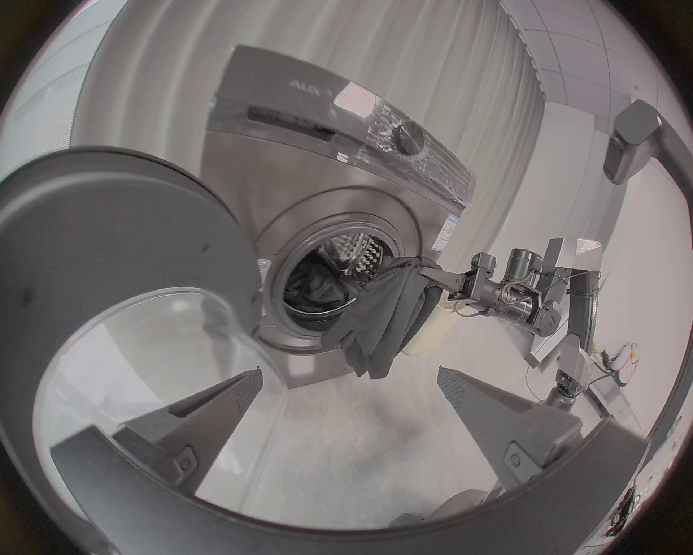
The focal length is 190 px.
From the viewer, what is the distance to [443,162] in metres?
0.324

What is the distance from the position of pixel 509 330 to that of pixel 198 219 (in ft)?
8.499

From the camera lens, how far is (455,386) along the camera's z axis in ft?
0.240

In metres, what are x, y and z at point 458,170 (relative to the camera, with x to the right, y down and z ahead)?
(0.262, -0.247, 0.355)

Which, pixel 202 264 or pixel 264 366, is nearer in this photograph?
pixel 202 264

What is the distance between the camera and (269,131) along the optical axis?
0.188 meters

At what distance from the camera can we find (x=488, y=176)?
50.14 inches

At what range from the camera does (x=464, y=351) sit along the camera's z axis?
3.645 feet

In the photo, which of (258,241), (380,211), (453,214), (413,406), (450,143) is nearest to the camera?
(258,241)

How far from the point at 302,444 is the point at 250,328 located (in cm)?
48.3

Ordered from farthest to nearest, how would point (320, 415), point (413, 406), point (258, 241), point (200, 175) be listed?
point (413, 406), point (320, 415), point (258, 241), point (200, 175)

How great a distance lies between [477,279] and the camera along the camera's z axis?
0.852 ft

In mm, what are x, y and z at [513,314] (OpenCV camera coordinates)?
(308, 70, 267)

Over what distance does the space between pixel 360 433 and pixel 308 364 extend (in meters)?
0.327

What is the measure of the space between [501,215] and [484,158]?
0.990m

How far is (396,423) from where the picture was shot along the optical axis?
0.599 metres

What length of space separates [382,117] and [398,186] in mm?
123

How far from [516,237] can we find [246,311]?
2773 mm

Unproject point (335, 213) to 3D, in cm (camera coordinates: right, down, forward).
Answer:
(-1.8, -10.9, 31.0)

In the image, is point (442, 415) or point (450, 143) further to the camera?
point (450, 143)

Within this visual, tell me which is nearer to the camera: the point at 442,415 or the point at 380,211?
the point at 380,211

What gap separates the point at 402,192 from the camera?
1.077 feet

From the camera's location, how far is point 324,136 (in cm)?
21.9
